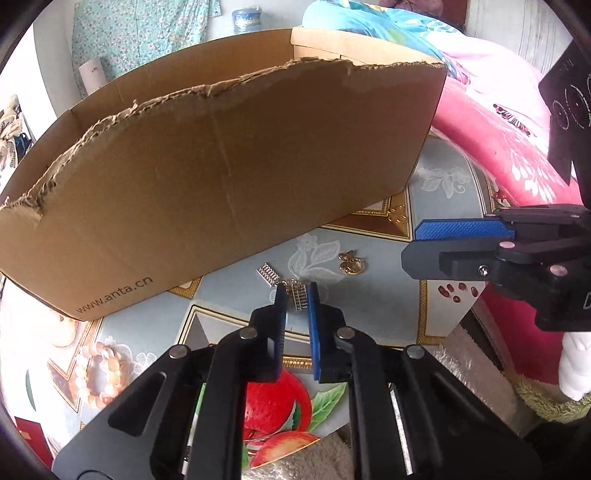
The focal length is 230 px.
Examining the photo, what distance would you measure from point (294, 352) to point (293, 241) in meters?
0.07

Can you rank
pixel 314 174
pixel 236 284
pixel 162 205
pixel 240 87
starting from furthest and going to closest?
pixel 236 284
pixel 314 174
pixel 162 205
pixel 240 87

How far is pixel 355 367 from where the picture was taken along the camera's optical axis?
0.203ft

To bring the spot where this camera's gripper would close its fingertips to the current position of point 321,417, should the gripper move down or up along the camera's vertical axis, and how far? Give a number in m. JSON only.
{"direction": "down", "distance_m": 0.061}

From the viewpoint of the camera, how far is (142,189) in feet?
0.24

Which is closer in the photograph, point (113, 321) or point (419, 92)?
point (419, 92)

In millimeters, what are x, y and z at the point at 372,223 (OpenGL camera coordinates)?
(55, 9, -160)

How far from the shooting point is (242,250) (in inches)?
5.41

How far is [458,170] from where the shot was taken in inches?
7.04

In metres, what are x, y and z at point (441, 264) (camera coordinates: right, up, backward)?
(0.062, -0.013, -0.083)

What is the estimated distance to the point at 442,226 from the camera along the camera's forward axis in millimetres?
98

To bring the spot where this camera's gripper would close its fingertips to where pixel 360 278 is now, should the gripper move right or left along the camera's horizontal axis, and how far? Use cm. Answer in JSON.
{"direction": "right", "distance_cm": 4.0}

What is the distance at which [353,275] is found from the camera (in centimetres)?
13.7

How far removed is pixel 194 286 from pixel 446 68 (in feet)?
0.70

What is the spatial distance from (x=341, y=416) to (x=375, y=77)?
16.8cm

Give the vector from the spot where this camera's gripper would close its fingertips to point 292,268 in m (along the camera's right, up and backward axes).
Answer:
(-0.003, 0.014, -0.011)

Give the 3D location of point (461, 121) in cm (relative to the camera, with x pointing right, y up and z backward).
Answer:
(23.5, 16.3, -23.1)

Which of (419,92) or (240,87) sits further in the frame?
(419,92)

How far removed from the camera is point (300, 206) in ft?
0.42

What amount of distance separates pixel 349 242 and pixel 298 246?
0.113 feet

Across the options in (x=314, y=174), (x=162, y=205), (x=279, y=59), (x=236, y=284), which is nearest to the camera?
(x=162, y=205)

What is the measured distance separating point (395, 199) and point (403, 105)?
0.290 ft

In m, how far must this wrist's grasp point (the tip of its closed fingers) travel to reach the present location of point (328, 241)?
0.04

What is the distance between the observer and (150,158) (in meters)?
0.07

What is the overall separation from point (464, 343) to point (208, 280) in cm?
19.3

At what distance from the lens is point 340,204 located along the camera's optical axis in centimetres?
14.8

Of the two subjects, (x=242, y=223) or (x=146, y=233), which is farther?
(x=242, y=223)
